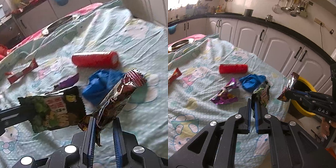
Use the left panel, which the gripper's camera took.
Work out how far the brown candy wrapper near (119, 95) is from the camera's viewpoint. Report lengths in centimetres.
about 10.4cm
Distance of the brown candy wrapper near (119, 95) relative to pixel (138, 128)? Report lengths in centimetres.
about 8.1cm
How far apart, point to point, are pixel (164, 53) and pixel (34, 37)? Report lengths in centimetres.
about 65.4cm
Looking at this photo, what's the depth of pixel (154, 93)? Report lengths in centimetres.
about 18.2cm
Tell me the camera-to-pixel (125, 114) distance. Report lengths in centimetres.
about 18.2cm
